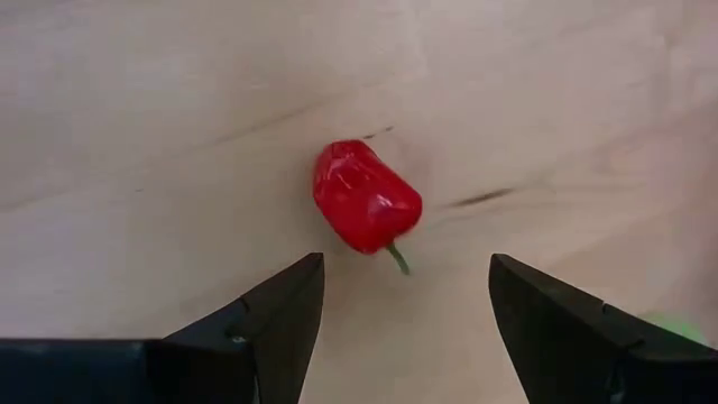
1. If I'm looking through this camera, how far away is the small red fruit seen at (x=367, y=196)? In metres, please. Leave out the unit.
0.109
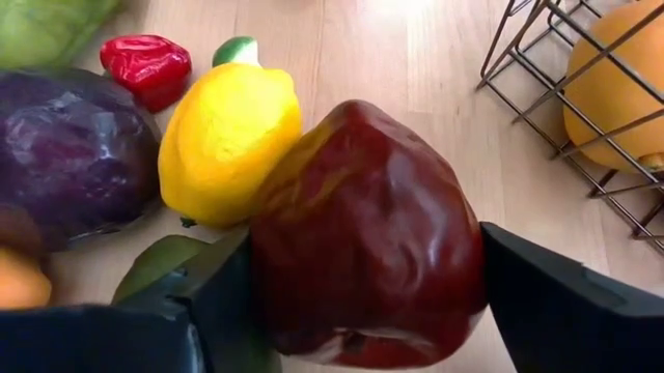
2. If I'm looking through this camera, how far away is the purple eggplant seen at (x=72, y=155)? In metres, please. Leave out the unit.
0.108
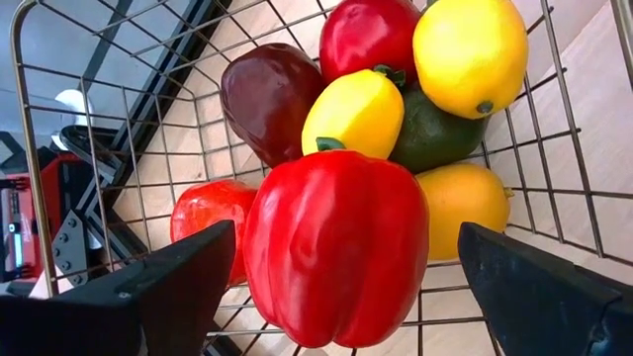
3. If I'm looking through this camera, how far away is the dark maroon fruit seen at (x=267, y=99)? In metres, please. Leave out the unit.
0.194
